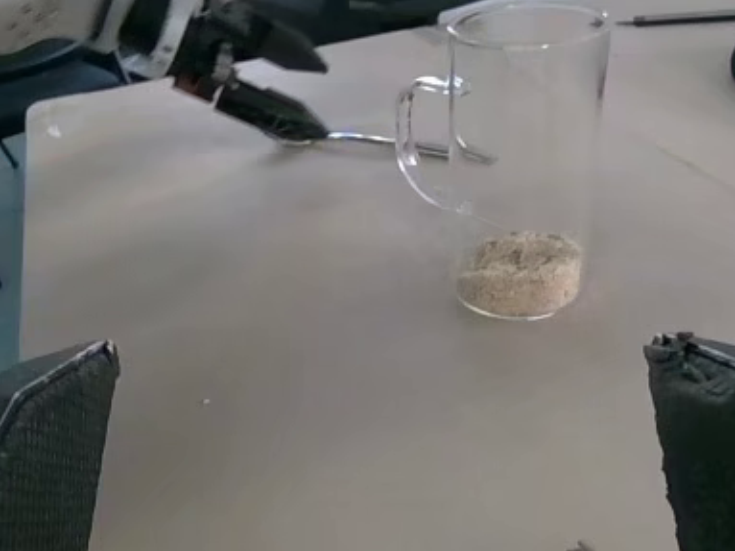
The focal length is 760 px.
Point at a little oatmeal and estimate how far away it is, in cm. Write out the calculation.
Pixel: (522, 271)
Edge pixels: (457, 275), (580, 275)
Span in pixels = 580 - 457 = 123 px
Real span ~ 5.4 cm
Depth = focal length * real span / span in pixels = 760 * 5.4 / 123 = 33.4 cm
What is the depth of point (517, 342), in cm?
31.6
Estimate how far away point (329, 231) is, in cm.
41.0
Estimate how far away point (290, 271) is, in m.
0.381
